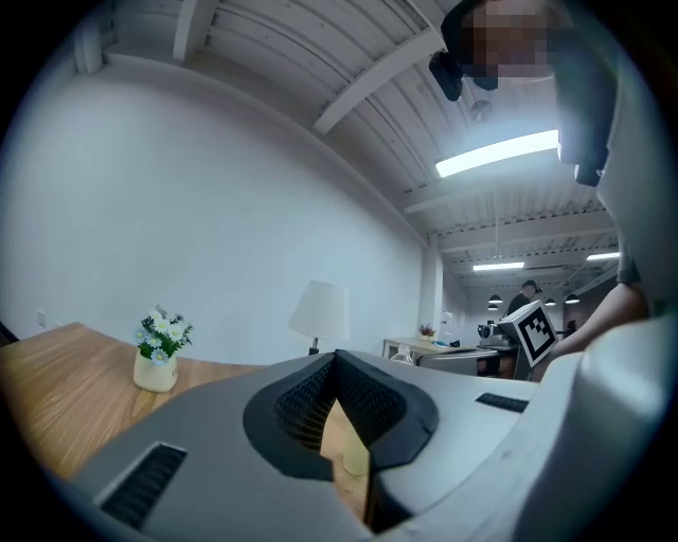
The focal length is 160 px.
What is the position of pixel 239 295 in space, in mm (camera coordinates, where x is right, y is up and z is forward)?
(-646, -190, 961)

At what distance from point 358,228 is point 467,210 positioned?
2003 mm

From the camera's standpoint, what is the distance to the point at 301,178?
1300mm

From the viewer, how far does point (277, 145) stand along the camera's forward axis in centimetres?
115.7

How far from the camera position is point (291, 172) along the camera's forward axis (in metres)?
1.244

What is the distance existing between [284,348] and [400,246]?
6.602 feet

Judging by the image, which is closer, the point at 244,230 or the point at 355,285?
the point at 244,230

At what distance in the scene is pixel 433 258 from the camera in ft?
9.121

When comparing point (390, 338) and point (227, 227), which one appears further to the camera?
point (390, 338)

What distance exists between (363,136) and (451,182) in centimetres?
124.3

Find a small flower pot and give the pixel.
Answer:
[159, 356]

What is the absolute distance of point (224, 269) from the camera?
912 mm

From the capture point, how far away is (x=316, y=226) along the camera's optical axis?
1.371 meters

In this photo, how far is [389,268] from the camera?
202.9 centimetres

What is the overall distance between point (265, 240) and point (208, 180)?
24.08 inches

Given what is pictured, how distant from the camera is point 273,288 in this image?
1.112m

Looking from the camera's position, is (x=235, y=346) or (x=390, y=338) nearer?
(x=235, y=346)

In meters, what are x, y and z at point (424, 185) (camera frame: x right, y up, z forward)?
(1.225, 1.149, 1.932)
